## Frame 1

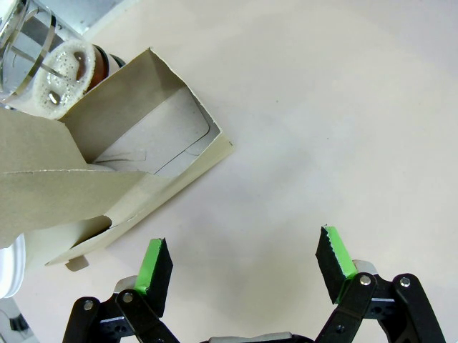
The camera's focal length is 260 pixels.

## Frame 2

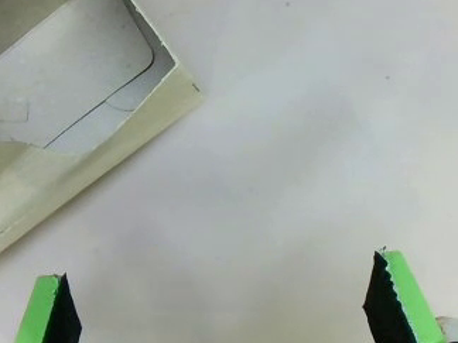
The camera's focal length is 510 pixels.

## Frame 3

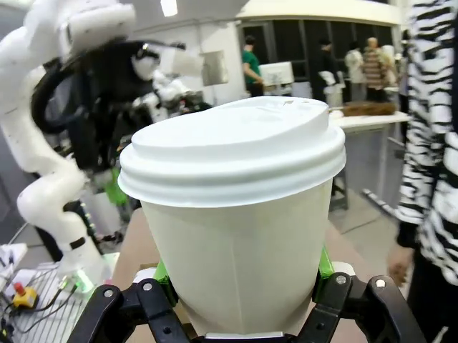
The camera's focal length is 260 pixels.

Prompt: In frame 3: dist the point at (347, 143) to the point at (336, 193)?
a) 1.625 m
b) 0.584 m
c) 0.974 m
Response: a

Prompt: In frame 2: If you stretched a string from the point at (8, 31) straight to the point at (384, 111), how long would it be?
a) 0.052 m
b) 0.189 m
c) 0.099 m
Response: b

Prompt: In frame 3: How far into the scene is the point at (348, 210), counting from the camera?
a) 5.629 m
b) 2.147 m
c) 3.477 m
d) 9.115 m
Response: b

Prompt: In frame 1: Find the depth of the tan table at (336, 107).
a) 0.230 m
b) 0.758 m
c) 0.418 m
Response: a

